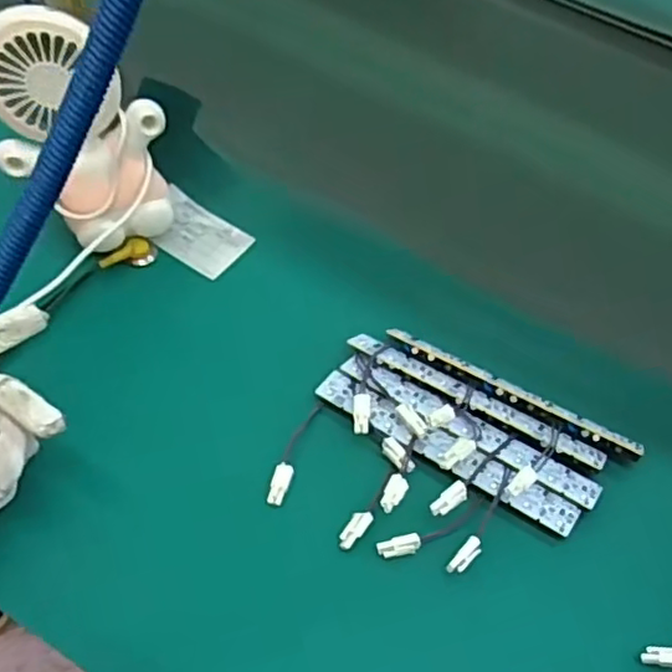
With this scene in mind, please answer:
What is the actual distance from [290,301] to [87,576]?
0.775ft

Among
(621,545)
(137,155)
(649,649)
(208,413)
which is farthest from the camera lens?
(137,155)

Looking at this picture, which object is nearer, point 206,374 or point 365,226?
point 206,374

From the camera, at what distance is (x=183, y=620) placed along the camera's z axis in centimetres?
39.5

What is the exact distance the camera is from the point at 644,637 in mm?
369

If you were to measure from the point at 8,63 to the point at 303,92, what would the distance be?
0.275 metres

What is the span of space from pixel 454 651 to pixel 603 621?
92mm

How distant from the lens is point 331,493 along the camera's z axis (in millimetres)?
442

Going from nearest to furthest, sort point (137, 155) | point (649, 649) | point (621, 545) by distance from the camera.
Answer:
point (649, 649) < point (621, 545) < point (137, 155)

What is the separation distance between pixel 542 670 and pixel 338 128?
500 mm

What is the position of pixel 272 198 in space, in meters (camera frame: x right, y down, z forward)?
(-0.049, -0.110, 0.613)

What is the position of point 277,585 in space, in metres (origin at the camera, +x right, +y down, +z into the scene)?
(-0.035, 0.150, 0.407)

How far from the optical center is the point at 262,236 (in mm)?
583

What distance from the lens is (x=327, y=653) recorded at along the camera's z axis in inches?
15.14

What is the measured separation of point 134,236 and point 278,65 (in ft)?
0.785

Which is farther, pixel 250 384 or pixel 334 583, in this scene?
pixel 250 384

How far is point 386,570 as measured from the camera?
407 millimetres

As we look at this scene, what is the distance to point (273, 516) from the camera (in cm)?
43.6

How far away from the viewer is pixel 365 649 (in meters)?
0.385

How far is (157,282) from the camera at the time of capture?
0.564 metres

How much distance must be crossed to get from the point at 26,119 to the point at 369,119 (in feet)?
0.949

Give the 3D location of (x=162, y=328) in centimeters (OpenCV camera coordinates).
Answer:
(-12.3, -0.2, 53.4)

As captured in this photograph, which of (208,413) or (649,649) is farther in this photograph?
(208,413)
